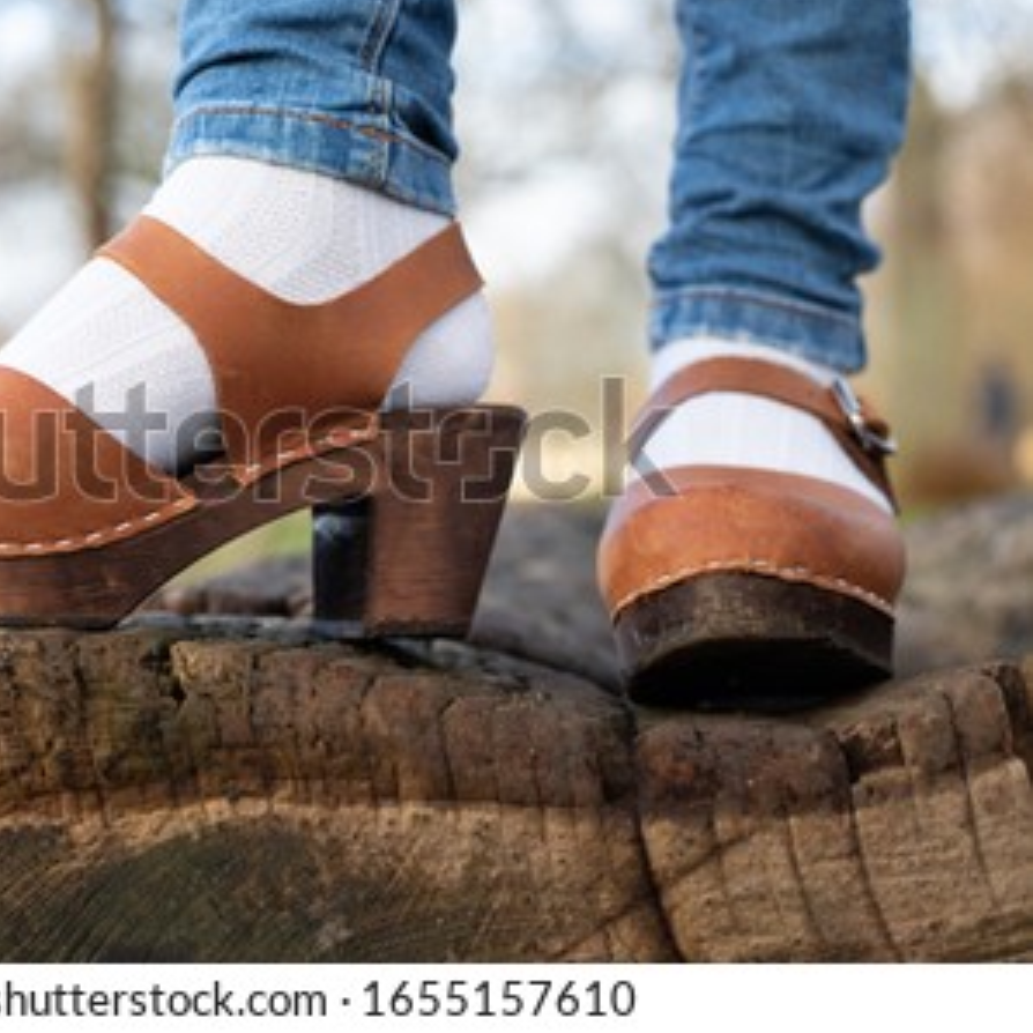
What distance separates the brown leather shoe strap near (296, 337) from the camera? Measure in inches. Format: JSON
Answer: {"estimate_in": 34.4}
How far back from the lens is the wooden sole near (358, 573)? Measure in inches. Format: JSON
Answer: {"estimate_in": 35.1}
